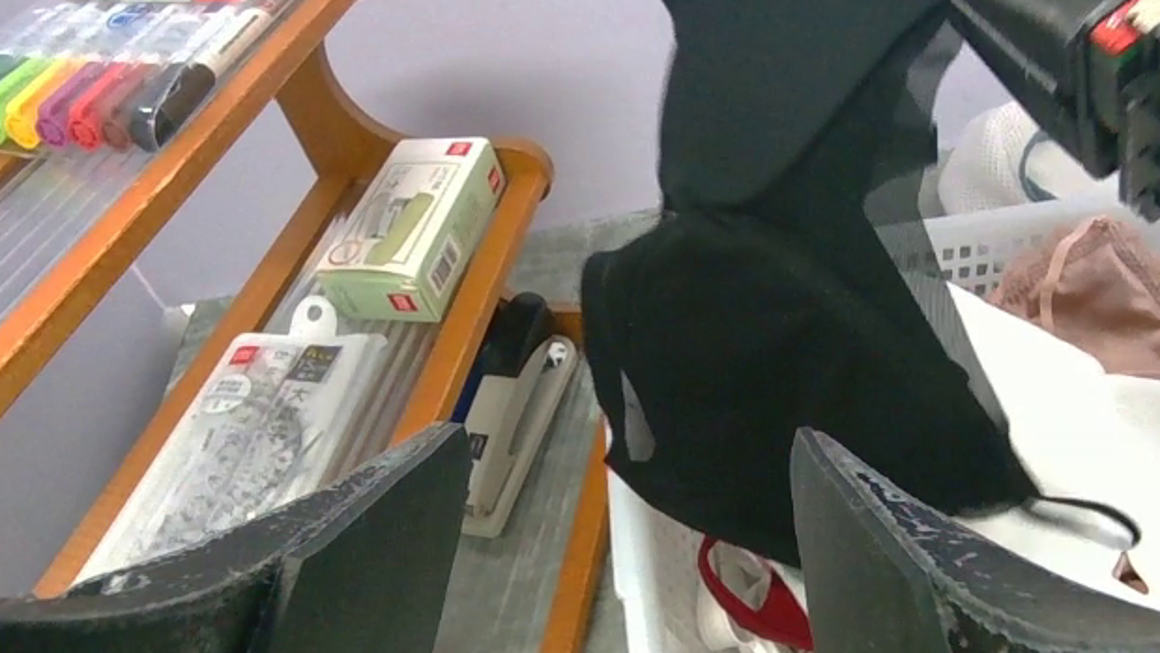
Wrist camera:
d(the stapler near <522, 369>, the box near <391, 266>) = 14cm
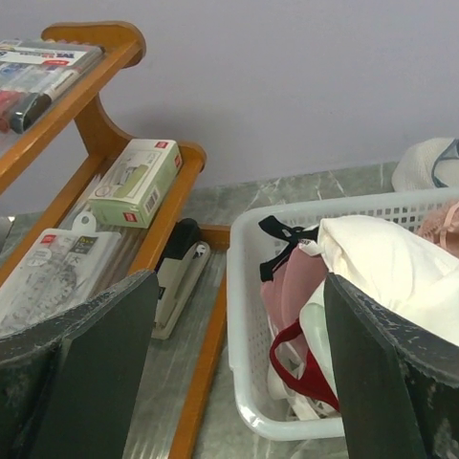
d(the stapler near <185, 253>, the box near <127, 196>) = 14cm
